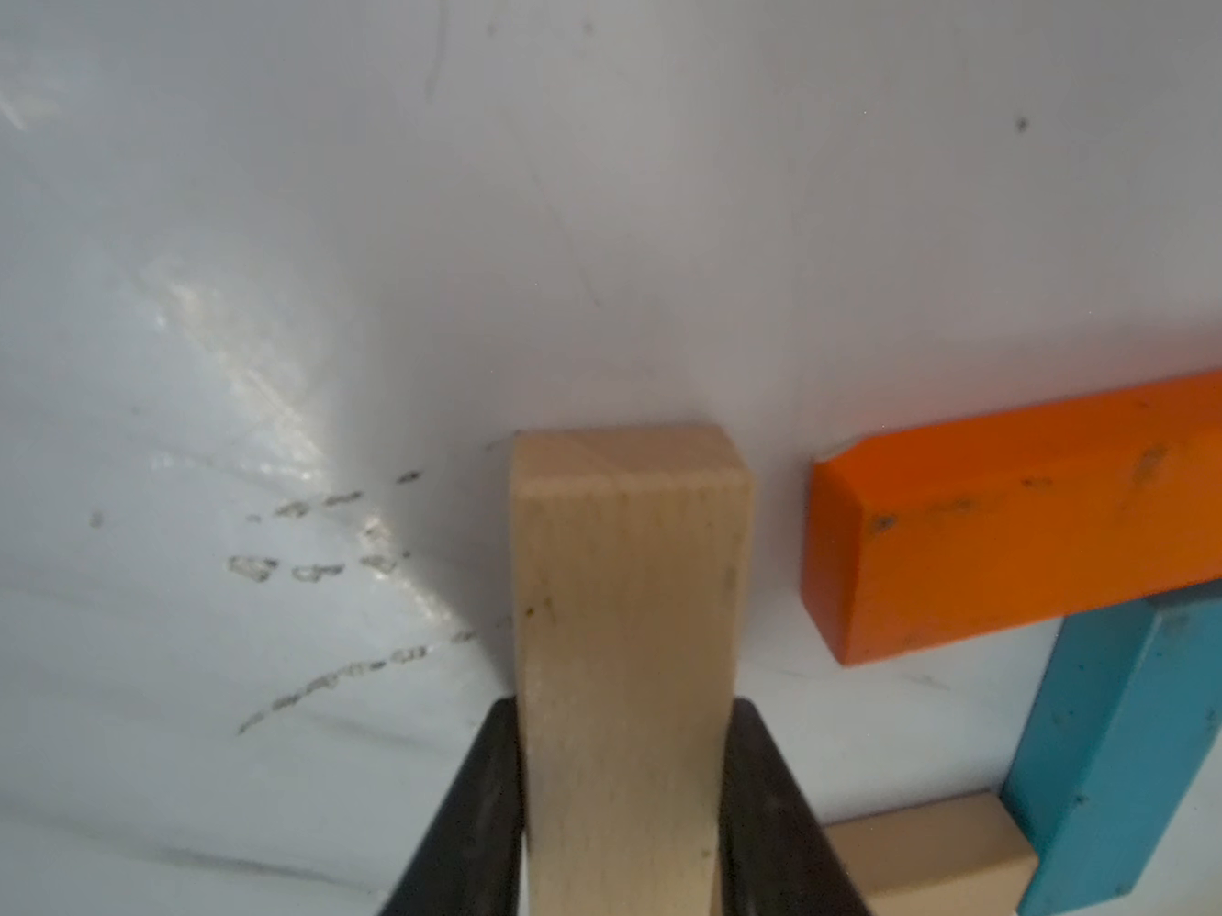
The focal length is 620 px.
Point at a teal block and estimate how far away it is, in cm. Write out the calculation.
Location: (1154, 661)
Edge pixels: (1042, 683), (1198, 770)
Size in the image = √((1198 - 1042)² + (770 - 683)²) = 179 px
True size ≈ 3.3 cm
Depth = focal length · true size / size in the image = 620 · 3.3 / 179 = 11.4 cm
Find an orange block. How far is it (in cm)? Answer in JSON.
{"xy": [1044, 511], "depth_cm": 8.4}
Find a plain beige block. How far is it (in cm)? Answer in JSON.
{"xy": [939, 864], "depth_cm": 12.4}
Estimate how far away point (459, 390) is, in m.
0.077
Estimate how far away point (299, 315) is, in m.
0.070
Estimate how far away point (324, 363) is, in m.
0.073
